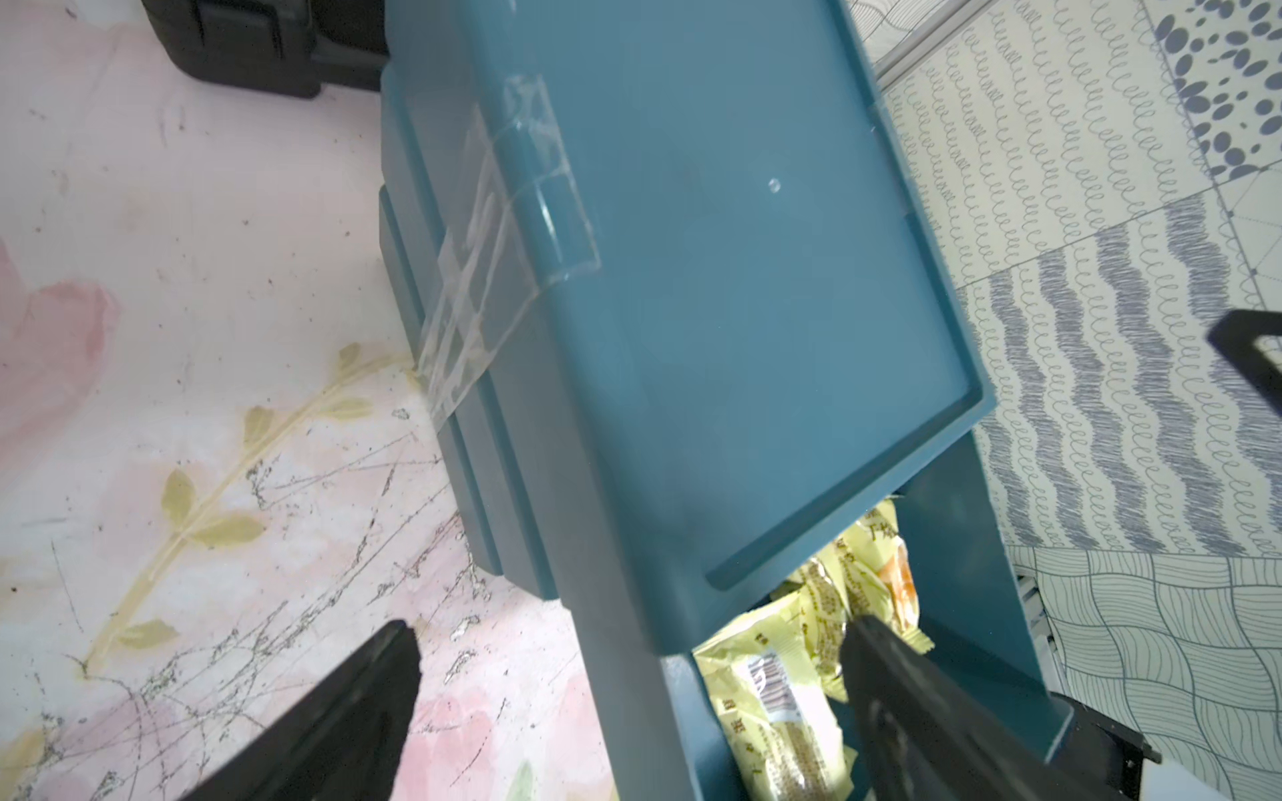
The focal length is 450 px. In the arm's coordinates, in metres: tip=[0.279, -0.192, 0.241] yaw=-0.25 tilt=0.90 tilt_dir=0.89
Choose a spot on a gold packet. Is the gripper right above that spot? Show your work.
Gold packet: at (776, 719)
Spot straight below the gripper: (617, 638)
Gap right in the image ≈ 0.090 m
Gap up in the image ≈ -0.038 m
Image right, in the arm's axes = (cos(yaw), sin(yaw)) = (cos(-0.25), sin(-0.25)) = (0.969, -0.247)
Image up, in the arm's axes = (-sin(yaw), cos(yaw)) = (0.247, 0.969)
Move = gap right · image right + gap up · image up = 0.090 · (0.969, -0.247) + (-0.038) · (0.247, 0.969) = (0.078, -0.059) m
Target = tip + move = (0.279, -0.192) + (0.078, -0.059) = (0.357, -0.251) m
Distance to move = √(0.078² + (-0.059)²) = 0.098 m
Lined up (within 0.02 m)? 0.098 ≥ 0.02, so no
